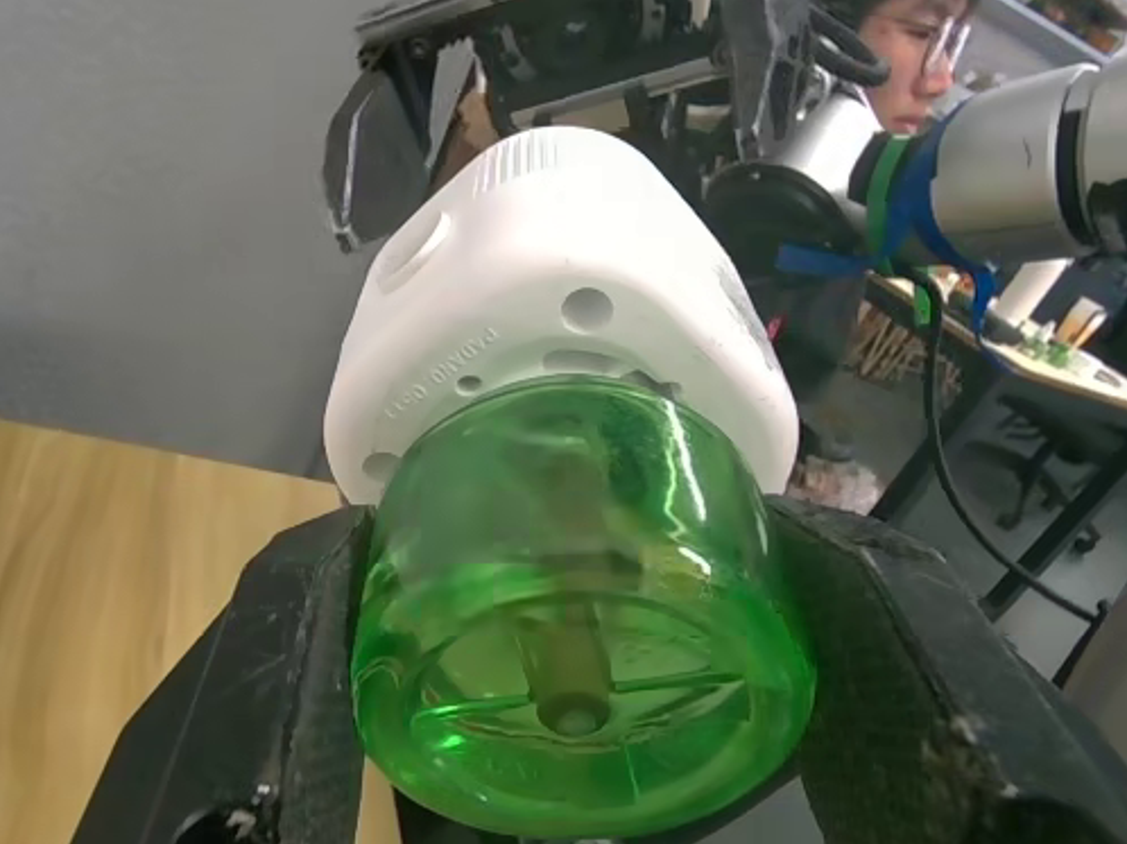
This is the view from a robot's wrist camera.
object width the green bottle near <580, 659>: 0.04 m
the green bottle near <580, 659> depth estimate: 0.08 m
